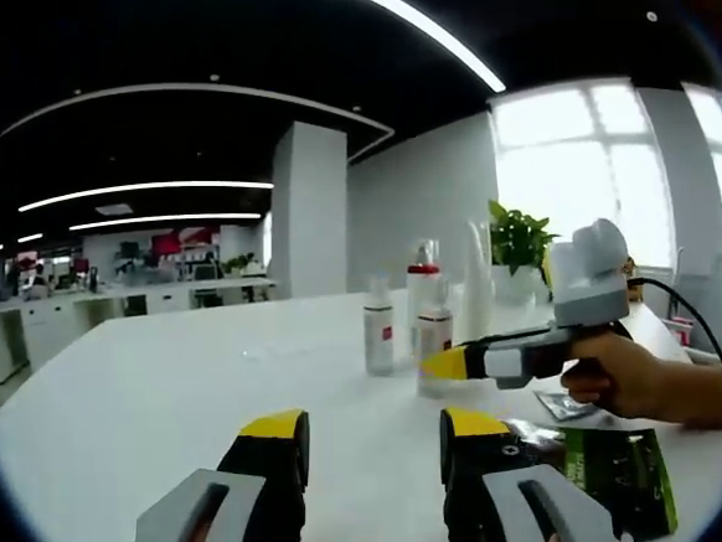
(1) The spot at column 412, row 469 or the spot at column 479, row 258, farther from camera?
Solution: spot at column 479, row 258
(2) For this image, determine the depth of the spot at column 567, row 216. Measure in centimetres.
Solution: 167.4
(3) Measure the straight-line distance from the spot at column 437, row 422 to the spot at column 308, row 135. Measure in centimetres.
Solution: 316.0
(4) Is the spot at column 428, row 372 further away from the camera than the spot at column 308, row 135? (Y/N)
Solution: N
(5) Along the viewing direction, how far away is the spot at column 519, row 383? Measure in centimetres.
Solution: 16.8
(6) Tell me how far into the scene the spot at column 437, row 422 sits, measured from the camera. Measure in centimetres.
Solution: 19.5
